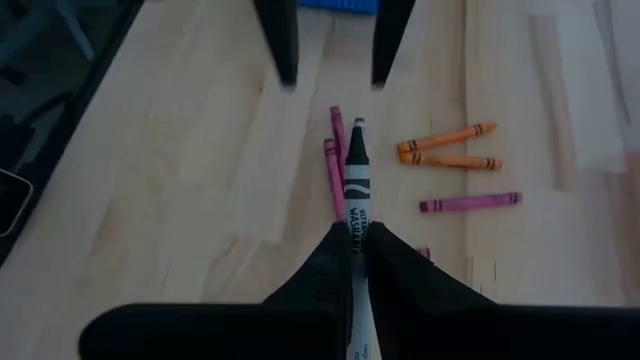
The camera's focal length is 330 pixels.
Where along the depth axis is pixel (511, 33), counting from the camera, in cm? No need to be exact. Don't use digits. Thirty-three centimetres.
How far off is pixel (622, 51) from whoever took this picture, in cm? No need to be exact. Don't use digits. Thirty-two centimetres.
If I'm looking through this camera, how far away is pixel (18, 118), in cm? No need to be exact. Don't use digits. Twenty-five centimetres.
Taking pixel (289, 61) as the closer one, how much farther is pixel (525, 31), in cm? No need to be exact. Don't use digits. Twenty-three centimetres.
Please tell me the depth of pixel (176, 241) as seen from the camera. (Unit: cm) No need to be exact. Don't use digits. Twenty-four centimetres.
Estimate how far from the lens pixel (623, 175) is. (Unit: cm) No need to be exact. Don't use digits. Twenty-seven centimetres.
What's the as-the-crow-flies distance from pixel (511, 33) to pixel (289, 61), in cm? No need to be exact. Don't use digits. Thirty-two centimetres.
